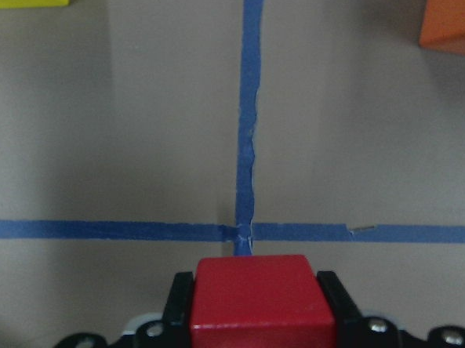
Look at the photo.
> Tell the distance of the fingers tips to the red block at 256,301. Roughly is fine.
3 centimeters.
